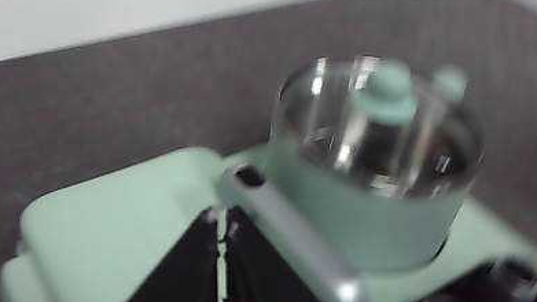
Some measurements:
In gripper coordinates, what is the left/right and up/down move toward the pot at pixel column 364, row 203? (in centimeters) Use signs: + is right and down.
[9.5, 15.4]

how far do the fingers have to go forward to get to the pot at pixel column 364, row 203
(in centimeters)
25.8

